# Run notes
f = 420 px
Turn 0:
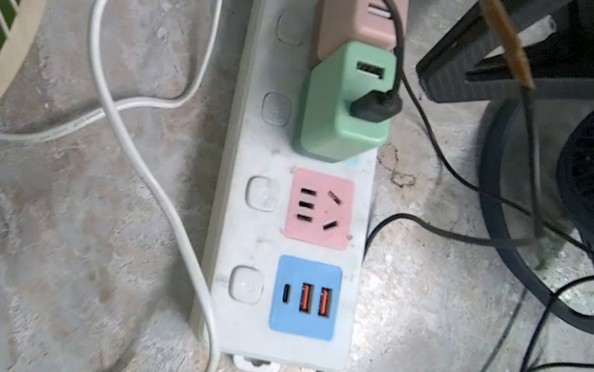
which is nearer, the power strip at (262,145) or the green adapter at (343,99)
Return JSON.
{"estimate": "green adapter"}
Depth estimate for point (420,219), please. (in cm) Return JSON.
{"estimate_cm": 27.4}
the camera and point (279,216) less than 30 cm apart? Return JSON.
{"estimate": true}
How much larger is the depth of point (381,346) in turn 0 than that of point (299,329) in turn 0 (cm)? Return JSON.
{"estimate_cm": 5.0}
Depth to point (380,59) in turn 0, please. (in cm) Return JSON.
{"estimate_cm": 18.5}
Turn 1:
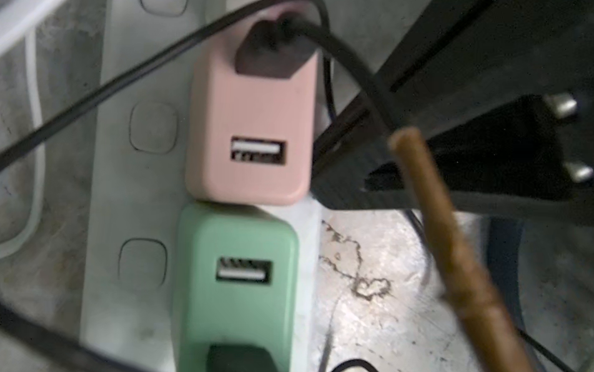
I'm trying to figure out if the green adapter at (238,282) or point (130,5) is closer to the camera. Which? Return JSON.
{"estimate": "green adapter at (238,282)"}
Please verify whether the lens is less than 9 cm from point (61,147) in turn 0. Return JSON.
{"estimate": false}
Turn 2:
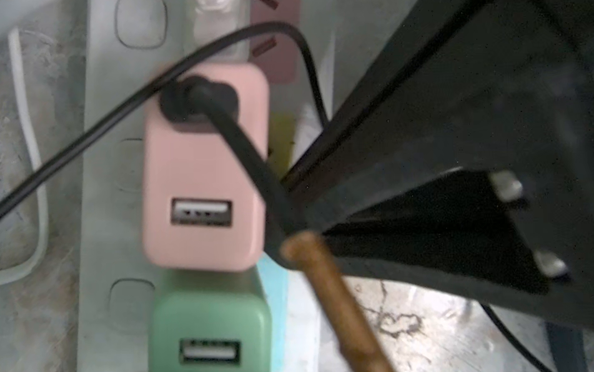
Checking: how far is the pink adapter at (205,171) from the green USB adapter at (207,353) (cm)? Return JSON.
{"estimate_cm": 3.2}
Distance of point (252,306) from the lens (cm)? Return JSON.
{"estimate_cm": 7.8}
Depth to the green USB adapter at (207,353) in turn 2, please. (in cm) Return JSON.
{"estimate_cm": 7.7}
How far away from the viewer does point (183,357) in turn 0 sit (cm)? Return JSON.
{"estimate_cm": 21.4}
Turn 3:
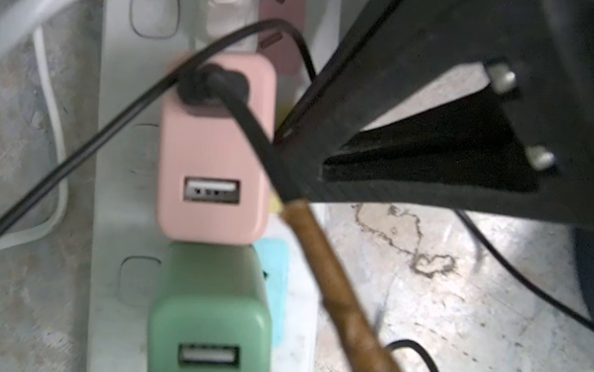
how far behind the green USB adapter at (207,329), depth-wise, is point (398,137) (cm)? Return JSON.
{"estimate_cm": 4.8}
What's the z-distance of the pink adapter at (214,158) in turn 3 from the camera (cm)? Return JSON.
{"estimate_cm": 9.1}
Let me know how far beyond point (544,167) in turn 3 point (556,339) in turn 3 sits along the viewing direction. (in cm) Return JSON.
{"estimate_cm": 9.0}
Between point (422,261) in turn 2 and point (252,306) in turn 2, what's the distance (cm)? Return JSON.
{"estimate_cm": 4.8}
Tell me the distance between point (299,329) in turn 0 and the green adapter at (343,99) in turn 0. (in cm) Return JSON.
{"estimate_cm": 10.3}
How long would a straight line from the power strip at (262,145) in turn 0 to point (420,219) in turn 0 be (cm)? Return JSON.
{"estimate_cm": 11.7}
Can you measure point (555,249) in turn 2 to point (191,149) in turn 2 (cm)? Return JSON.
{"estimate_cm": 6.7}
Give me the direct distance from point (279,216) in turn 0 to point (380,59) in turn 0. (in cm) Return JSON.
{"estimate_cm": 8.0}
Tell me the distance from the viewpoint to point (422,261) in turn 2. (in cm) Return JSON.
{"estimate_cm": 10.9}
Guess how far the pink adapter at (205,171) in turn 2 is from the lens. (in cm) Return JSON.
{"estimate_cm": 8.1}
